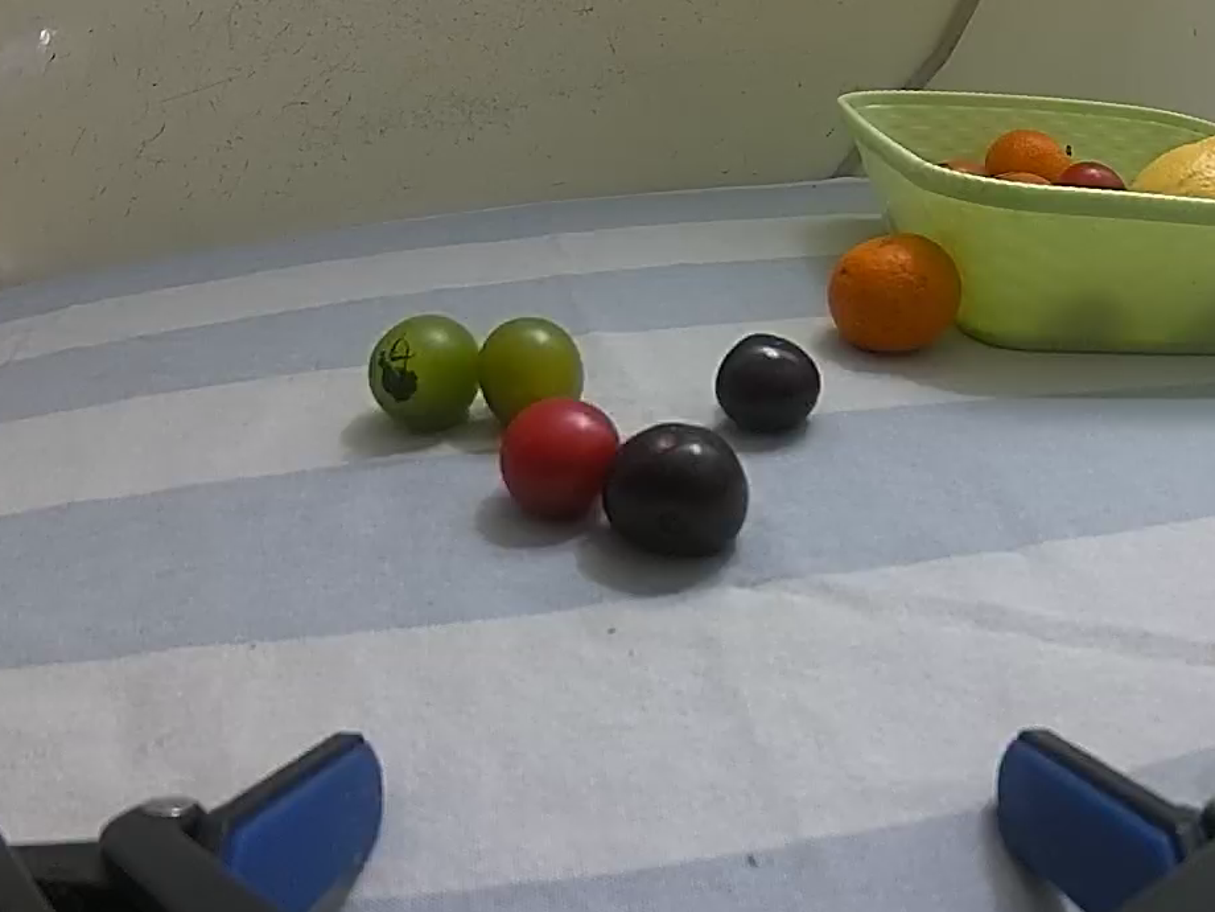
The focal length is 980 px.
Q1. Suppose the orange located at (892, 292) is dragged straight away from the red fruit located at (555, 457). Which way does it move in the camera's view, right or left?
Options: left | right
A1. right

Q2. Along the camera's left-right direction, which way would the orange located at (892, 292) have to move to get farther from the yellow citrus: right or left?
Options: left | right
A2. left

Q3. Is pulling the yellow citrus to the left in the photo a way to move it away from the red fruit located at (555, 457)?
Options: yes | no
A3. no

